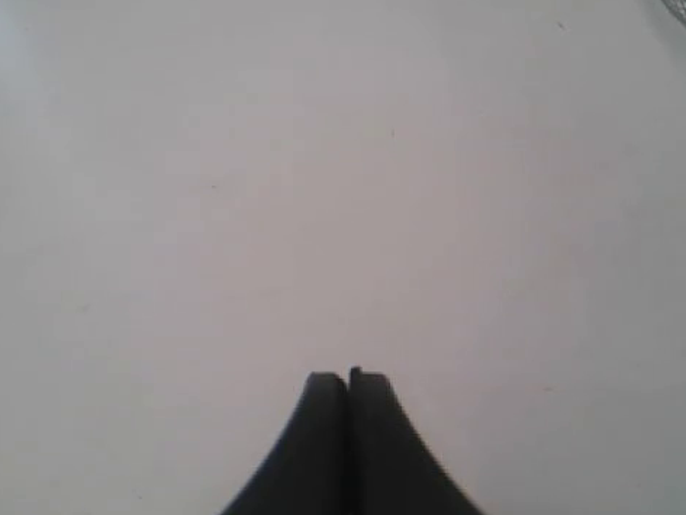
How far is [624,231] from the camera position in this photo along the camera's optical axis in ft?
0.927

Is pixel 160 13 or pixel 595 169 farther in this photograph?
pixel 160 13

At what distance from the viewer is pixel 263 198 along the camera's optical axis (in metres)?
0.310

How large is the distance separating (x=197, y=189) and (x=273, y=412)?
119 mm

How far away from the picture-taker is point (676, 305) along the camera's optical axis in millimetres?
258

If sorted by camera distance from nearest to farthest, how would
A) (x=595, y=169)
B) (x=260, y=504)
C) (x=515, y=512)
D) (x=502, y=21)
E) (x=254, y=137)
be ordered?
1. (x=260, y=504)
2. (x=515, y=512)
3. (x=595, y=169)
4. (x=254, y=137)
5. (x=502, y=21)

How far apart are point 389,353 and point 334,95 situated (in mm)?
156

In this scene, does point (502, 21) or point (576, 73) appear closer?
point (576, 73)

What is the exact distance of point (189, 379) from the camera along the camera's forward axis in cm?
25.2

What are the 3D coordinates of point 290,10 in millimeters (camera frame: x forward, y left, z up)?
(410, 30, 143)

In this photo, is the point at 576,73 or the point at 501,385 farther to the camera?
the point at 576,73

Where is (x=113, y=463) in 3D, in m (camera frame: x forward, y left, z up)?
(0.234, 0.074, -0.066)

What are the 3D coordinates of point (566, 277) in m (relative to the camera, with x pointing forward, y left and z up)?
(0.269, -0.084, -0.008)

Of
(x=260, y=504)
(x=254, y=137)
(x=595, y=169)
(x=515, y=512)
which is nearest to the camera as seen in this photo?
(x=260, y=504)

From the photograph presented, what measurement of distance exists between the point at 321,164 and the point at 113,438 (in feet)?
0.482

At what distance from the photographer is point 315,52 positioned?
381mm

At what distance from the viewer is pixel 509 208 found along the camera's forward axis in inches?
11.64

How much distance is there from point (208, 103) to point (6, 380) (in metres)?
0.167

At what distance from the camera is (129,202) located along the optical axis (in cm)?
31.4

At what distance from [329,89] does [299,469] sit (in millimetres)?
295

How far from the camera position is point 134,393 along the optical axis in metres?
0.250

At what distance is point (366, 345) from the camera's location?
0.839 feet

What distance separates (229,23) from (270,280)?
195 mm
